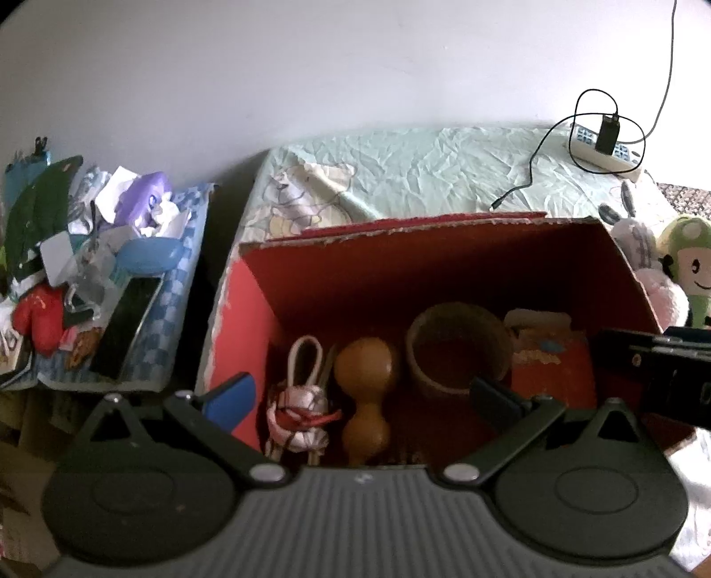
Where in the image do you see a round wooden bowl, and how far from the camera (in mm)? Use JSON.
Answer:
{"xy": [457, 347], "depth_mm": 297}

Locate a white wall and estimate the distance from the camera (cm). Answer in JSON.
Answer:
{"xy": [310, 66], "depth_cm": 48.5}

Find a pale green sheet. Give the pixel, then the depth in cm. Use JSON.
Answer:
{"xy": [426, 169], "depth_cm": 50.3}

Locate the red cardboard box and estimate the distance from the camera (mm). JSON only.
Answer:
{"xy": [444, 266], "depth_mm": 258}

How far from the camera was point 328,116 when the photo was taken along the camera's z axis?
1.868 ft

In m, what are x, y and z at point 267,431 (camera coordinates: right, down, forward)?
(-0.079, 0.109, 0.242)

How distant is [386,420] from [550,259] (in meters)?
0.20

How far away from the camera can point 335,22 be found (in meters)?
0.42

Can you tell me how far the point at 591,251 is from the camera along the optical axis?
234 millimetres

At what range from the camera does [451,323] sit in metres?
0.28

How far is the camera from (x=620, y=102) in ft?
1.63

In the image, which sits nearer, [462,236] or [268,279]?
[462,236]

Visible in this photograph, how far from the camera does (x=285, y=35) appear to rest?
0.43 metres

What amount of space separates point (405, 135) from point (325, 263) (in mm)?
442

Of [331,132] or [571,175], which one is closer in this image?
[571,175]

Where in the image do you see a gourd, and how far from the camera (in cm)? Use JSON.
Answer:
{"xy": [366, 382], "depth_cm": 24.7}

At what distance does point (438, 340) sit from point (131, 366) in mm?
374

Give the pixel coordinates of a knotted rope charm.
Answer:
(300,408)

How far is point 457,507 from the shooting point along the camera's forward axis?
1.94 inches

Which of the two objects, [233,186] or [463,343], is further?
[233,186]

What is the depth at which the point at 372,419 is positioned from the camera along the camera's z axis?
0.24 meters

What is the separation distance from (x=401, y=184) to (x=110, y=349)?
489mm

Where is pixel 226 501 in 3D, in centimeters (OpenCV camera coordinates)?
(-2.6, 3.9, 4.9)
